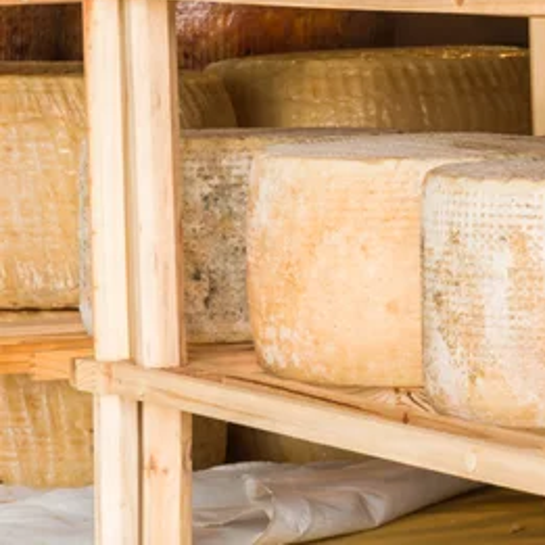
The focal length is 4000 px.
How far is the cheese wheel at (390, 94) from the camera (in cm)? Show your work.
Edge pixels: (224, 88), (529, 88)
True span ≈ 25.7 cm
Span in pixels = 529 - 224 = 305 px
Distance from the camera = focal length * true span / span in pixels = 4000 * 25.7 / 305 = 337.0 cm
